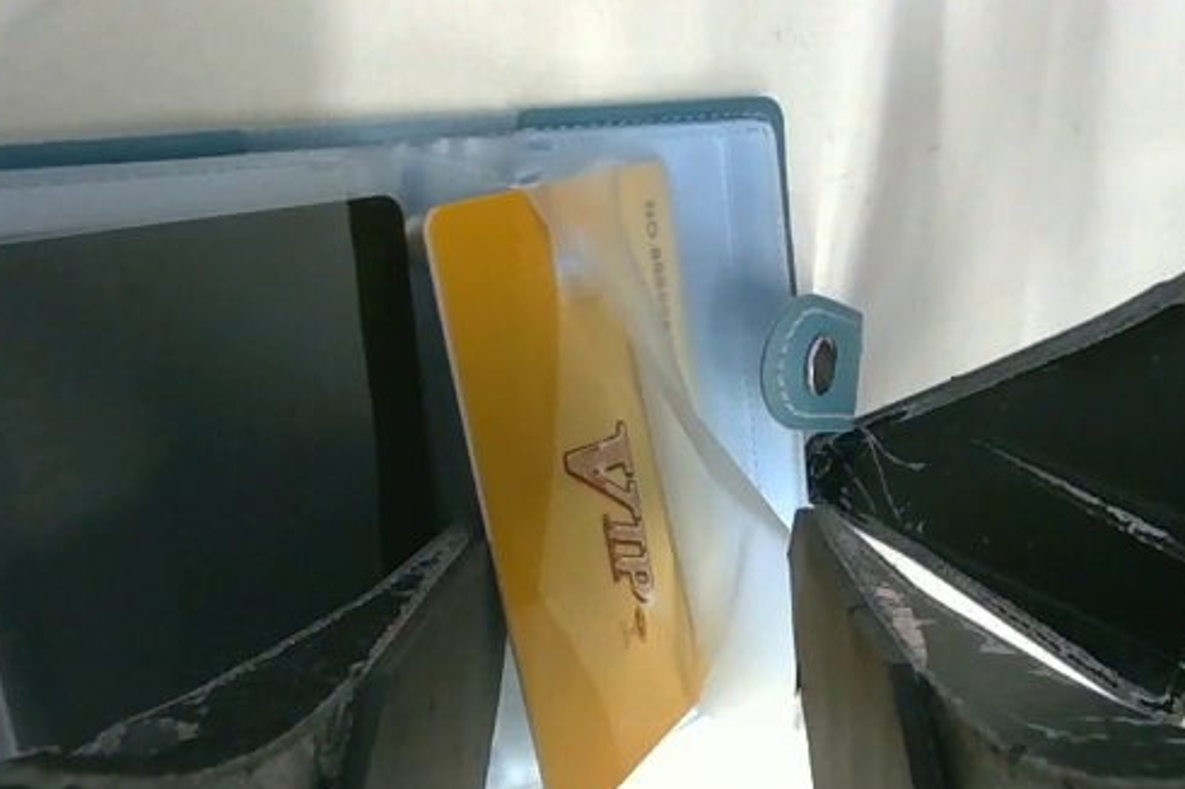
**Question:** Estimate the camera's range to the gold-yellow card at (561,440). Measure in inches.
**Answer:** 5.5 inches

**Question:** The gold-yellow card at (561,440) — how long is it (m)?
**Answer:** 0.083 meters

